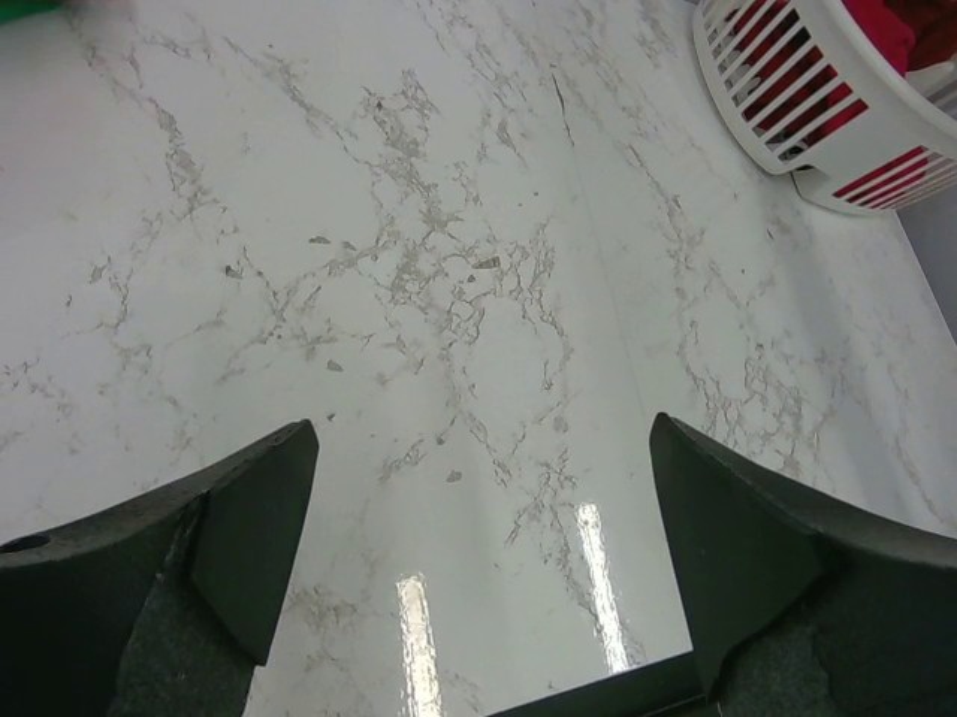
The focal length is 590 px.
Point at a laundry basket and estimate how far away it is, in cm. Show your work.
Position in the image: (805, 93)
Endpoints: (767, 169), (868, 41)
Span in the image = √((868 - 767)² + (169 - 41)²) = 163 px
Physical span ≈ 15.5 cm
Depth = focal length × physical span / span in the image = 590 × 15.5 / 163 = 56.1 cm
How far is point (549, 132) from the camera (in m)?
0.537
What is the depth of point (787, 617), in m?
0.083
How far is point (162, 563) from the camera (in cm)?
8.0
